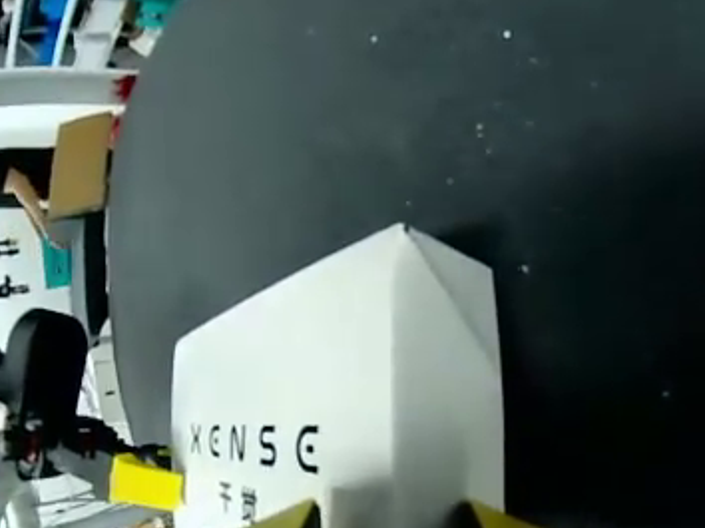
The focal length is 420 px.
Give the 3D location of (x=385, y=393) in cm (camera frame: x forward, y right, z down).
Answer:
(9.5, 0.8, 3.1)

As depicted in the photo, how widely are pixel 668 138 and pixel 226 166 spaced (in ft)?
0.879

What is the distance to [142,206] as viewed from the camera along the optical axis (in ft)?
1.617

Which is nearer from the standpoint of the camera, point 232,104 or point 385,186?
point 385,186

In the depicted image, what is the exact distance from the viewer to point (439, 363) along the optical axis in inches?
4.05

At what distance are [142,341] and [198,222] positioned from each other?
26.1 centimetres

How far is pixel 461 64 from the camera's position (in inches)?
5.63

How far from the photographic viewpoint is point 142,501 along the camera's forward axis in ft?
0.579

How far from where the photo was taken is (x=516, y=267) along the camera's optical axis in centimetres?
12.6

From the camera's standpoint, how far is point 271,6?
0.846 ft

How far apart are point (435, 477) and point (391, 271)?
0.175 feet

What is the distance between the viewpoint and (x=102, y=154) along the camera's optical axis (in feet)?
3.745

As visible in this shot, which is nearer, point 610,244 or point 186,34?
point 610,244

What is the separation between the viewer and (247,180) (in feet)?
0.852

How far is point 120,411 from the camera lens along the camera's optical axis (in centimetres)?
241.6

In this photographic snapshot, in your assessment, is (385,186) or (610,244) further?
(385,186)

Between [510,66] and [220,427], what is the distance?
18.0 centimetres

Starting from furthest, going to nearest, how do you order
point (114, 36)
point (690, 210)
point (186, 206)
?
point (114, 36) → point (186, 206) → point (690, 210)

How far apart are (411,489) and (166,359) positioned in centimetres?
38.6

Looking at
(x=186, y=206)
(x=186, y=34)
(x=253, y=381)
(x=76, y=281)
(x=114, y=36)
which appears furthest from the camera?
(x=114, y=36)

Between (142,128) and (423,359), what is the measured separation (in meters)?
0.584

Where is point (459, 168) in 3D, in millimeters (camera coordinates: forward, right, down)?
(143, 37, -35)

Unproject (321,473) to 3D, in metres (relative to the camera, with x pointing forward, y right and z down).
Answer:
(0.105, -0.009, 0.057)
